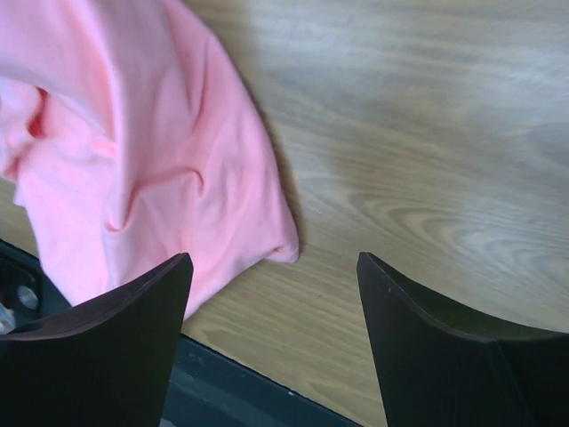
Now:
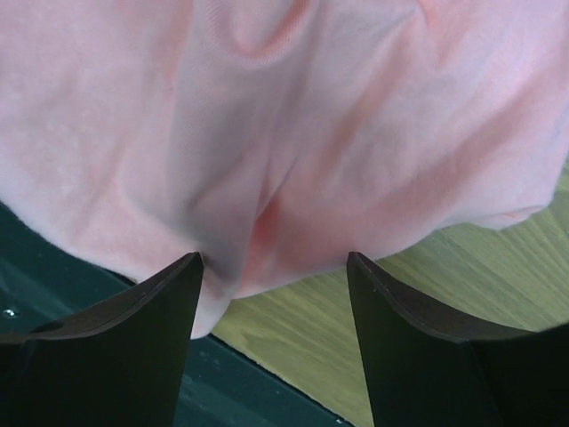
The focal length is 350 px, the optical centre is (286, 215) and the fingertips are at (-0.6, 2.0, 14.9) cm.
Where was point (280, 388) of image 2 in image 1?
[242, 371]
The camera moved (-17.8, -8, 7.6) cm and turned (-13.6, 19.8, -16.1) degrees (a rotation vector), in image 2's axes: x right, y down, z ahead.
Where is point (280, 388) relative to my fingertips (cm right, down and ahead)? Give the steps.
Same point in image 1: (242, 371)
Lens distortion: small
Without the rotation = (242, 371) rotated by (13.6, -19.8, 16.1) degrees = (83, 256)
Shift in x = 83 - 280 = -197 px
Pixels from centre = 83 - 286 = -203 px
Depth = (focal length * move right - pixels from centre * move ahead) / shift = (350 * (-17.8) - (-203) * 7.6) / (-197) = (-6230 - (-1542.8)) / (-197) = -4687.2 / (-197) = 23.8 cm
Right of the camera = (x - centre x) * depth / focal length = (280 - 286) * 23.8 / 350 = -0.4 cm
Down from the camera = (y - centre y) * depth / focal length = (388 - 215) * 23.8 / 350 = 11.8 cm
From the fingertips = (right, down, depth) - fingertips = (-0.4, 11.8, 23.8) - (-0.6, 2.0, 14.9) = (0.2, 9.8, 8.9) cm
Between the fingers? no
